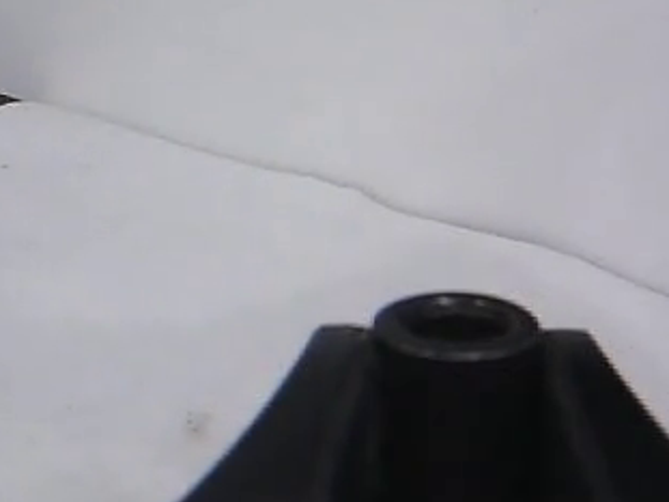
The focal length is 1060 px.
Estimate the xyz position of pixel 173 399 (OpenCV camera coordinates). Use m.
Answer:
(-0.080, 0.073, 0.564)

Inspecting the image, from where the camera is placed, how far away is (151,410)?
0.554m

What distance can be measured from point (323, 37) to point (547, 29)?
0.171 metres

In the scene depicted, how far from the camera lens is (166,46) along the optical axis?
2.765ft

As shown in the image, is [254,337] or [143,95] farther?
[143,95]

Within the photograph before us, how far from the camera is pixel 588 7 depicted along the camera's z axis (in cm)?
73.1

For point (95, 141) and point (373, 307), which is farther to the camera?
point (95, 141)

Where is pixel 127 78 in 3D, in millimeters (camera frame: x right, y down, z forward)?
(-166, -139, 865)

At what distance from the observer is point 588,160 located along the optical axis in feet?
2.570

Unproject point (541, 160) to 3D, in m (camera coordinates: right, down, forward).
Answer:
(0.156, -0.067, 0.794)

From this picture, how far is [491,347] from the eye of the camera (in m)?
0.103

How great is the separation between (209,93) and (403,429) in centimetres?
76.6

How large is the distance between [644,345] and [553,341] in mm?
628

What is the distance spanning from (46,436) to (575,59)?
0.441m

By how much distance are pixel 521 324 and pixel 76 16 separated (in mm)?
802

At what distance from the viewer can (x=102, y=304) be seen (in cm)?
63.4

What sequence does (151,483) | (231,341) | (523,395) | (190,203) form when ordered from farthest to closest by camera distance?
(190,203) → (231,341) → (151,483) → (523,395)

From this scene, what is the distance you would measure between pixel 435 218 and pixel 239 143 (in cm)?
16.9

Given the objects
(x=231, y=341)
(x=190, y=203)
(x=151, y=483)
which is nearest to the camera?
(x=151, y=483)

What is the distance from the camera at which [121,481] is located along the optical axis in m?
0.504

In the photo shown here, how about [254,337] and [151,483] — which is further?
[254,337]

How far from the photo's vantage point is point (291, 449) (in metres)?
0.092

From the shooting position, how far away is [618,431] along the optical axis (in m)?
0.093
